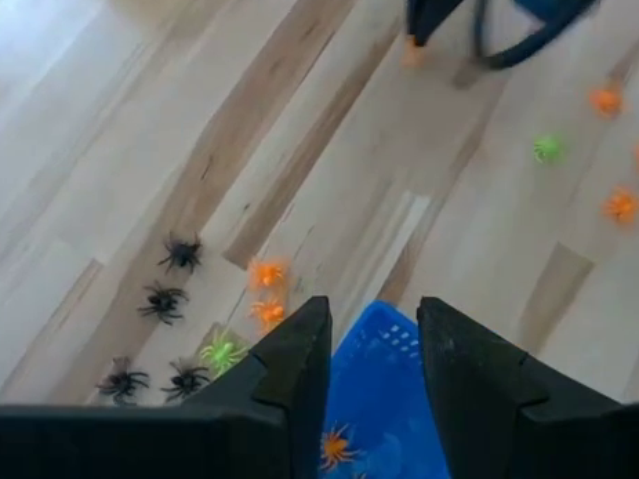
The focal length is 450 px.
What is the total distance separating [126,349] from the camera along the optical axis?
12.14 inches

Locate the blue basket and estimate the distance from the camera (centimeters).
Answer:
(376, 391), 29.4 centimeters

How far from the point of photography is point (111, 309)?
31.5 cm

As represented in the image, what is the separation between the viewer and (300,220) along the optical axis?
326 millimetres

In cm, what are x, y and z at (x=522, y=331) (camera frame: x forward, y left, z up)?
(30.3, -14.1, -6.4)

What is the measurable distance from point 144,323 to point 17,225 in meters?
0.12

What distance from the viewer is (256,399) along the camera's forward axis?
60mm

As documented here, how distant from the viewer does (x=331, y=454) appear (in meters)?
0.28

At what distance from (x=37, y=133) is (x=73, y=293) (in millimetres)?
130

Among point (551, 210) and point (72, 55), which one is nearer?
point (551, 210)

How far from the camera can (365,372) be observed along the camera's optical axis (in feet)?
0.97

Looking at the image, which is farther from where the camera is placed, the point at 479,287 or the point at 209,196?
the point at 209,196

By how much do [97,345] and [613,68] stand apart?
17.44 inches

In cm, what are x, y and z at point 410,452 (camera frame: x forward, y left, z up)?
(28.5, -5.9, -13.8)

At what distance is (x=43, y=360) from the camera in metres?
0.31

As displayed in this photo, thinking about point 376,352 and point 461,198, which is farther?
point 461,198

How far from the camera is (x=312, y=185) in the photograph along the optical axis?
332mm

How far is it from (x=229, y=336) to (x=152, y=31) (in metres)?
0.25
